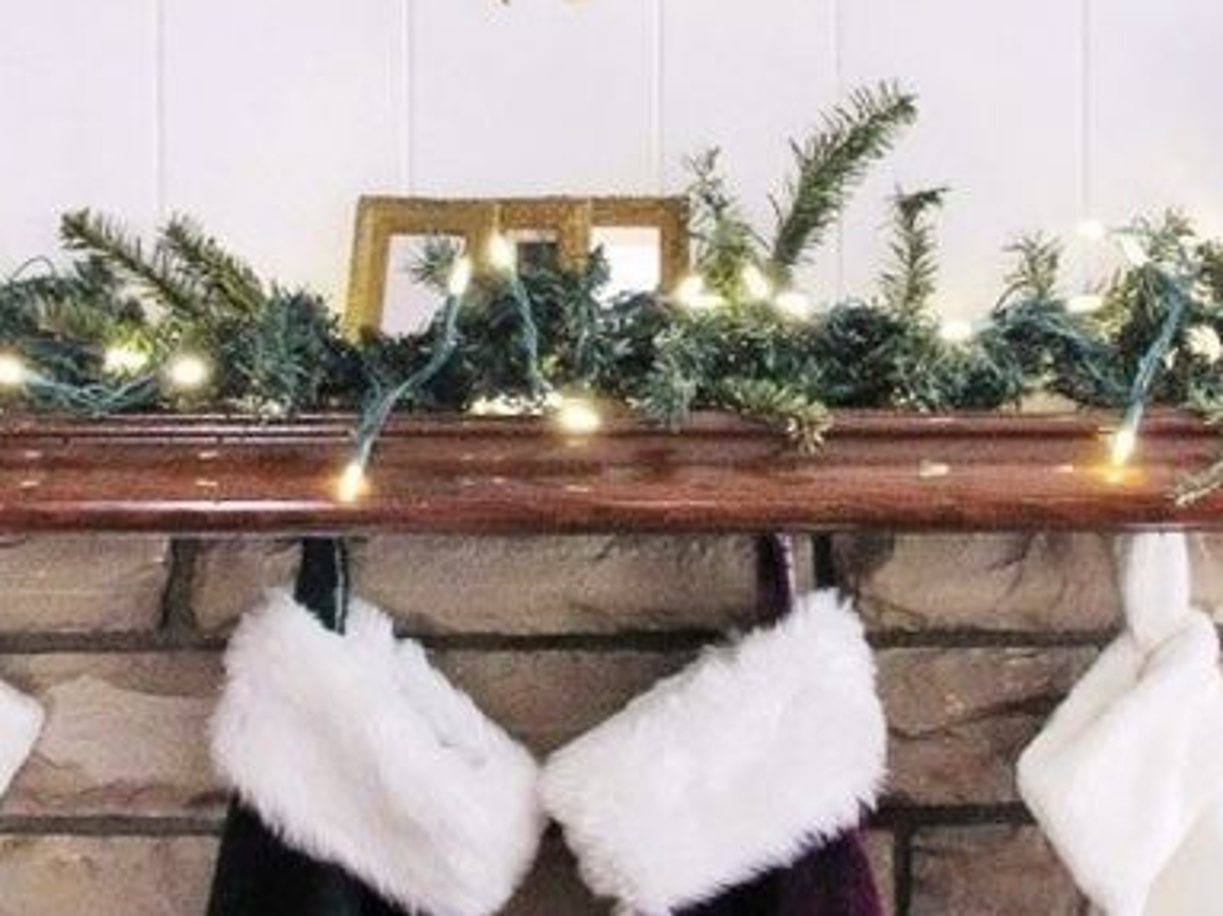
**Question:** Distance of the white faux fur stocking at pixel (1167, 898) from the lens?
[a] 1.7 metres
[b] 0.9 metres
**Answer:** a

**Question:** The empty gold frame at pixel (525, 228) — depth?
[a] 0.2 metres
[b] 0.5 metres
[c] 1.9 metres
[d] 0.9 metres
**Answer:** c

**Question:** Based on this photo, what's the distance between the white fur stocking cuff at pixel (726, 764) and the empty gold frame at pixel (525, 228)?
[a] 0.4 metres
[b] 0.9 metres
**Answer:** a

**Question:** Straight-line distance, the white faux fur stocking at pixel (1167, 898) to the spot at (170, 355)? (Unit: meters) No need to be exact.
**Answer:** 0.7 metres

**Question:** Estimate depth: the white fur stocking cuff at pixel (726, 764).
[a] 1.7 metres
[b] 0.4 metres
[c] 3.3 metres
[d] 0.8 metres
**Answer:** a

